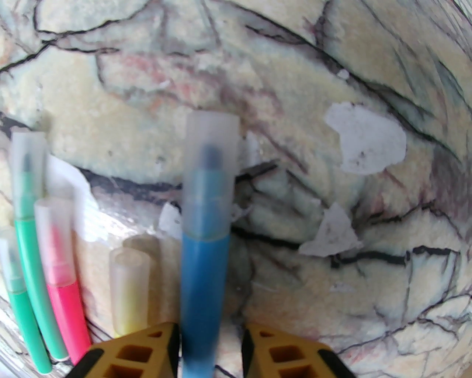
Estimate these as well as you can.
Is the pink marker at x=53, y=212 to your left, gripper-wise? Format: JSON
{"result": true}
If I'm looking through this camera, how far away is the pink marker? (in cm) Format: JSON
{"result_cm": 8.1}
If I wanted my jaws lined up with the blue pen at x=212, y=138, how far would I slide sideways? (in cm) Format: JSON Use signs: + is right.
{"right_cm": -0.2}
